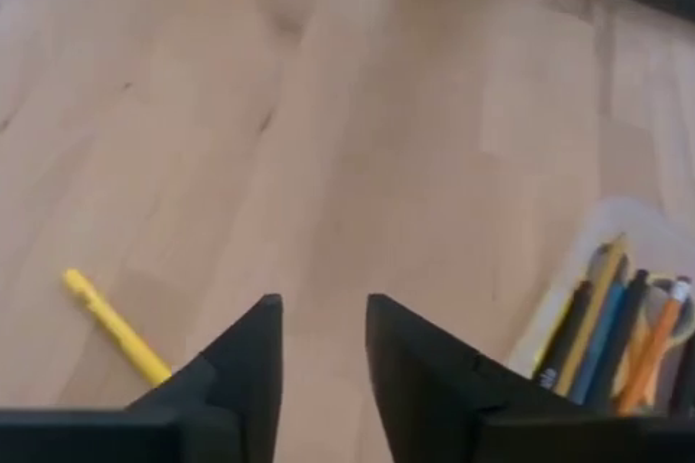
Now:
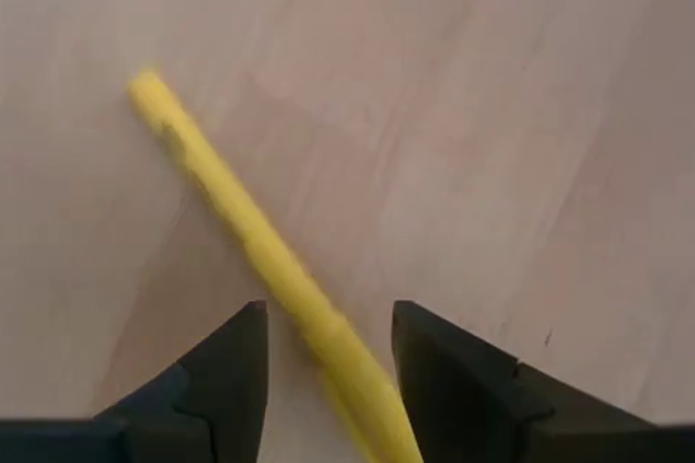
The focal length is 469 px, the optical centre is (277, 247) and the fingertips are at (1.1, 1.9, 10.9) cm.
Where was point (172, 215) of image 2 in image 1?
[84, 338]
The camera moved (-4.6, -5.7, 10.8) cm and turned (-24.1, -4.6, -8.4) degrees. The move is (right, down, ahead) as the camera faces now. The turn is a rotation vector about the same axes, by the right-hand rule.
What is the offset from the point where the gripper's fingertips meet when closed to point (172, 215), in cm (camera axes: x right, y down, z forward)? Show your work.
In image 1: (84, 338)
Lens distortion: small
Corrected for the turn = (84, 338) rotated by (24.1, 4.6, 8.4) degrees = (127, 112)
Shift in y = 112 - 215 = -103 px
Pixels from centre = 112 - 247 = -135 px
Depth = (focal length * move down - pixels from centre * move ahead) / shift = (469 * (-5.7) - (-135) * 10.8) / (-103) = (-2673.3 - (-1458)) / (-103) = -1215.3 / (-103) = 11.8 cm
Right of the camera = (x - centre x) * depth / focal length = (172 - 277) * 11.8 / 469 = -2.6 cm
Down from the camera = (y - centre y) * depth / focal length = (215 - 247) * 11.8 / 469 = -0.8 cm
From the fingertips = (right, down, depth) - fingertips = (-2.6, -0.8, 11.8) - (1.1, 1.9, 10.9) = (-3.7, -2.7, 0.9) cm
Would the fingertips close on that exact spot? no
